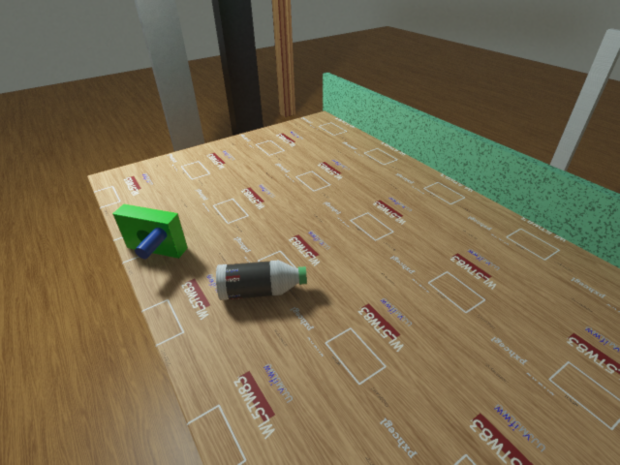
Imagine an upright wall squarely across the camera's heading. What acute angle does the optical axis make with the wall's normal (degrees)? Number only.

39

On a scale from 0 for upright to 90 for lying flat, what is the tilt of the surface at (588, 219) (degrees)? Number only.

0

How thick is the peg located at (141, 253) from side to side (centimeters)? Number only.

2.5

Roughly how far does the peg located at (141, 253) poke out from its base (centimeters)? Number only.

5.8

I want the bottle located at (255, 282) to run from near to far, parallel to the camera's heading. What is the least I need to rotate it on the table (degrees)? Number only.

85

